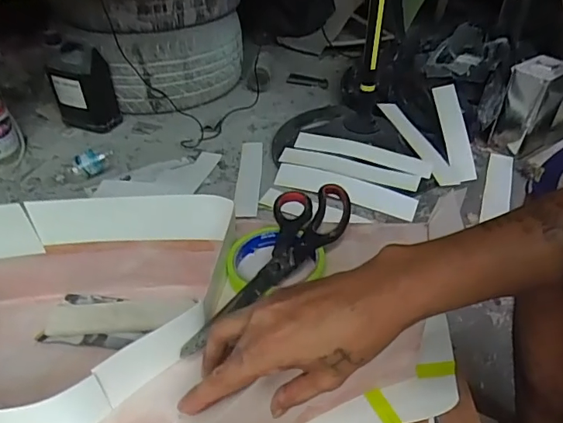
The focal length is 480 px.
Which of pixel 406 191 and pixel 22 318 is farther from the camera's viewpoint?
pixel 406 191

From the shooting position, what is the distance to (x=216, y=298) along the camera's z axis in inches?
17.20

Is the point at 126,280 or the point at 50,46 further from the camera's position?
the point at 50,46

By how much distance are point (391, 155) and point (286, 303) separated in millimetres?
1004

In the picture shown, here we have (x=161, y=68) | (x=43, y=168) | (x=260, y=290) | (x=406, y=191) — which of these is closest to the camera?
(x=260, y=290)

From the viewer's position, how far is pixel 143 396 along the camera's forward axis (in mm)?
346

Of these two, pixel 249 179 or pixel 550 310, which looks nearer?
pixel 550 310

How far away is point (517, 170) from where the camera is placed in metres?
1.28

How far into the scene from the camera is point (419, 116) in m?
1.40

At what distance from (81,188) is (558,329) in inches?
43.94

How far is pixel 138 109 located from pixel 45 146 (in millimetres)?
290

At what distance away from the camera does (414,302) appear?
29.7 centimetres

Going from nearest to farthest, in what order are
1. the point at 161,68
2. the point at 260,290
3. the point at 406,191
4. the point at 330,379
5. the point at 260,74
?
the point at 330,379
the point at 260,290
the point at 406,191
the point at 161,68
the point at 260,74

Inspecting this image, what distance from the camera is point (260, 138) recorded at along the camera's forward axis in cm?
145.3

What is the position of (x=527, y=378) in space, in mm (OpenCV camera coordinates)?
(242, 164, 444)

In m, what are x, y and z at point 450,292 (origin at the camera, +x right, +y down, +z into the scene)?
(0.110, 0.053, 0.301)

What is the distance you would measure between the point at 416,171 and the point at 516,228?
0.94 m

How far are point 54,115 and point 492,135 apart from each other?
1303 millimetres

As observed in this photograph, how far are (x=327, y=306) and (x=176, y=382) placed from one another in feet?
0.47

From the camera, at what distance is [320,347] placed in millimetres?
288

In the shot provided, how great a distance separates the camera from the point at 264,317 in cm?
30.0

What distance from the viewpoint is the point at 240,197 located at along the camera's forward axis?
123.9cm

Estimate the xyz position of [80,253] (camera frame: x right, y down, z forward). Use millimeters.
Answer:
(-213, 46, 511)
